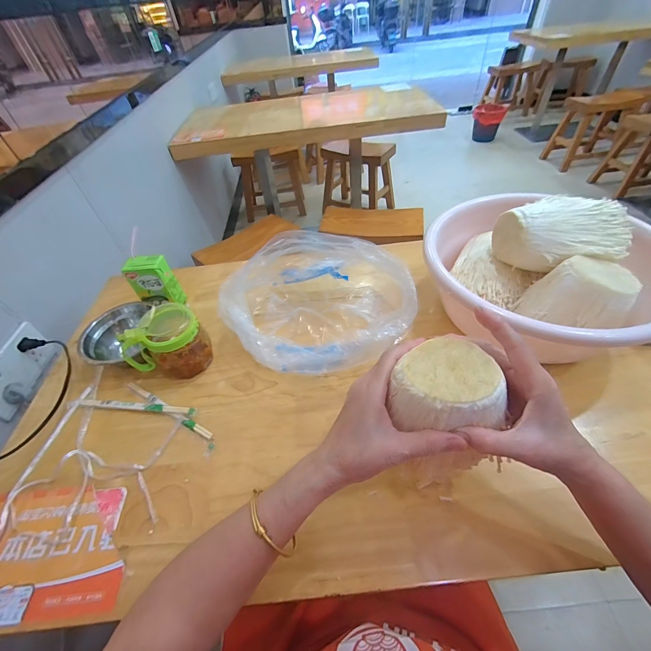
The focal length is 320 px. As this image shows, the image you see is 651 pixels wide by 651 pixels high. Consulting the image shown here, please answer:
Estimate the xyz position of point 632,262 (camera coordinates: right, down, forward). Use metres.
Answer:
(0.464, -0.095, 0.478)

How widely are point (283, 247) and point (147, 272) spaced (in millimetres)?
250

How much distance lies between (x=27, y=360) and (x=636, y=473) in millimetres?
984

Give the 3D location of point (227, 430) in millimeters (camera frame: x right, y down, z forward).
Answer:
(-137, 147, 443)

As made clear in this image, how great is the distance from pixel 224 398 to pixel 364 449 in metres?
0.280

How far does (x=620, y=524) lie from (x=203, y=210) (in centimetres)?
195.2

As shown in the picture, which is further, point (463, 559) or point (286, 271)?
point (286, 271)

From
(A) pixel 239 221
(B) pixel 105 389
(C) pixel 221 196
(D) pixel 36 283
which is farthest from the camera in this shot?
(A) pixel 239 221

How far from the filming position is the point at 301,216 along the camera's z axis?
90.87 inches

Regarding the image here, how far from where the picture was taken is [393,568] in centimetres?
32.7

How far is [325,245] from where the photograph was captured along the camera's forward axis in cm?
51.3

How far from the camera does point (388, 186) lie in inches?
84.48

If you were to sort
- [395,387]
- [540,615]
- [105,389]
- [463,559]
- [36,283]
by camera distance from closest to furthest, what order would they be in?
[395,387]
[463,559]
[105,389]
[36,283]
[540,615]

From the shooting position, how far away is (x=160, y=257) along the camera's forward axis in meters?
0.573

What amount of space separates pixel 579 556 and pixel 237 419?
418mm

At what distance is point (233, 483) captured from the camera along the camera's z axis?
1.291 ft

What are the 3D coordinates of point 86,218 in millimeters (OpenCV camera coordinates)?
(-622, -279, 821)

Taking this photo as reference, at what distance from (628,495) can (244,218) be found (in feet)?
8.002

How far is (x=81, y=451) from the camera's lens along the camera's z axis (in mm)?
419

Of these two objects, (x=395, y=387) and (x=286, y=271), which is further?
(x=286, y=271)

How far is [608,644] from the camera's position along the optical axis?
28.91 inches

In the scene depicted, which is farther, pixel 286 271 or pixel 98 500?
pixel 286 271

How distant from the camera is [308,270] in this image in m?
0.567
